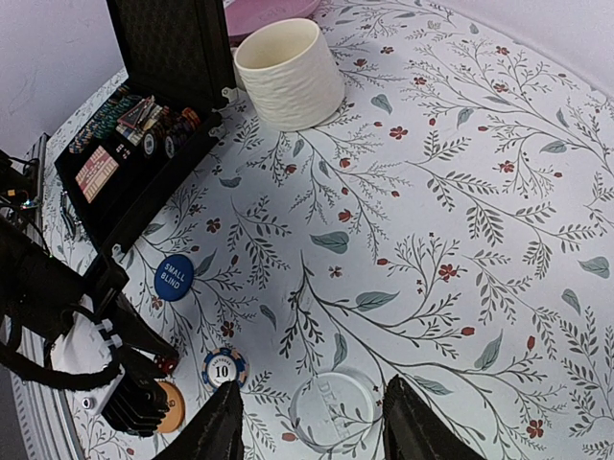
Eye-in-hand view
In my own camera frame, to point at the mug I have to go up.
I need to move sideways to line up with the mug, and the move is 1.5 centimeters to the left.
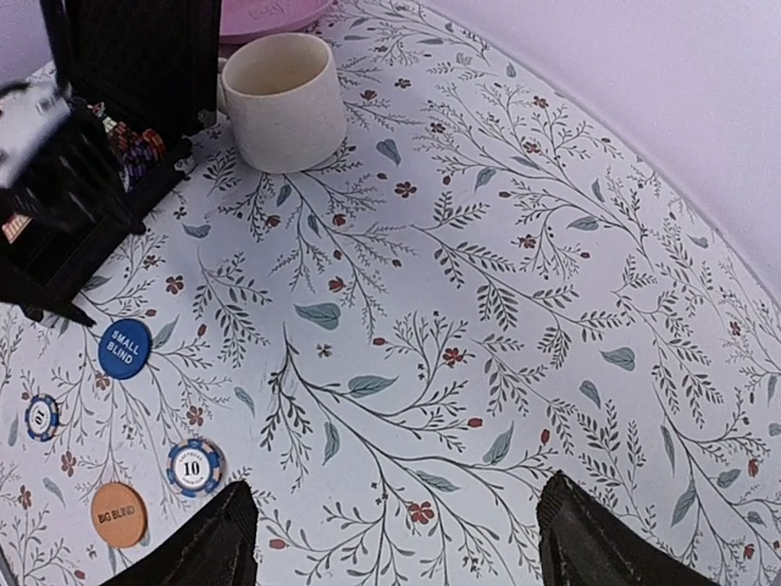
In my own camera frame, to point at the mug I have to go up.
I need to move sideways to line up with the mug, and the move is 7.4 centimeters to the left.
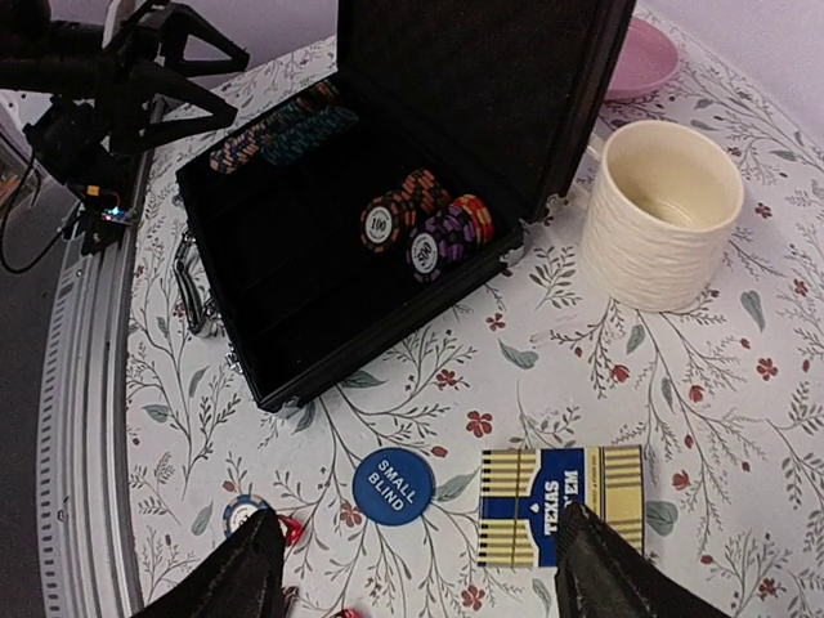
I need to move sideways to line up with the blue button, and the move is 1.3 centimeters to the left.
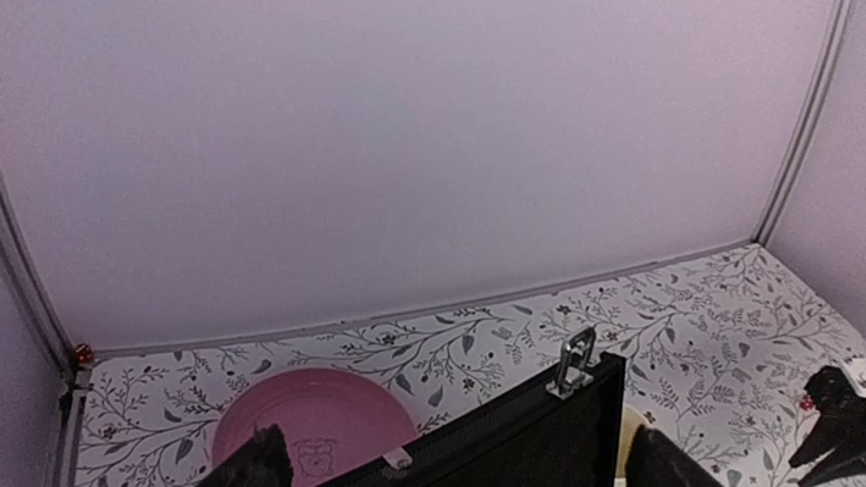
I need to move sideways to line up with the pink plate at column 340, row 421, and the move is 11.8 centimeters to the left.
